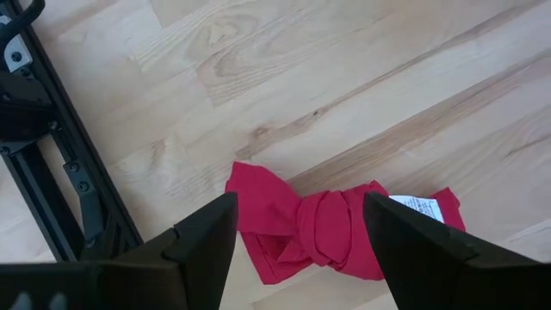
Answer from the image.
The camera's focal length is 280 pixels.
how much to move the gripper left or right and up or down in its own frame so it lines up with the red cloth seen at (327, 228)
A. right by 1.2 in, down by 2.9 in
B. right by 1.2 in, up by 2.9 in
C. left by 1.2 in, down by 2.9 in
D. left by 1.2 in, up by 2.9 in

A.

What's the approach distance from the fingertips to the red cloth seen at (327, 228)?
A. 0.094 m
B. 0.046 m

A.

